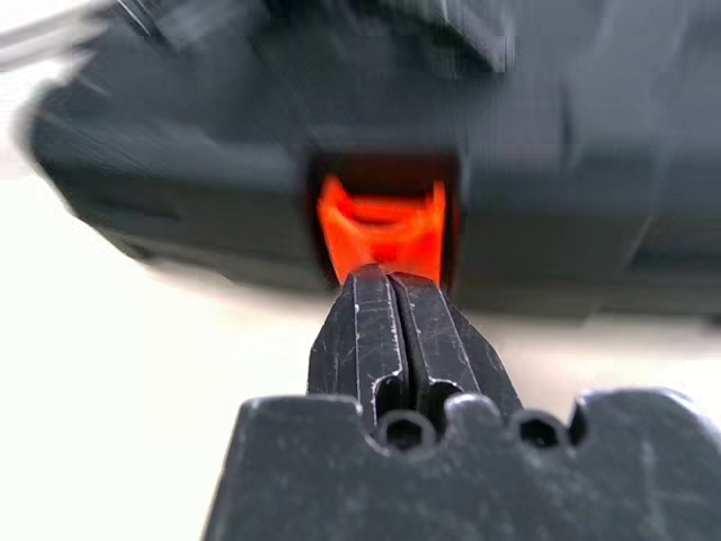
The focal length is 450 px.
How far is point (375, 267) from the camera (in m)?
0.098
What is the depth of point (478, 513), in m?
0.039
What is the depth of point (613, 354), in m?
0.123
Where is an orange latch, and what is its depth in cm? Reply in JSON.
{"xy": [383, 224], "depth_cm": 10.5}
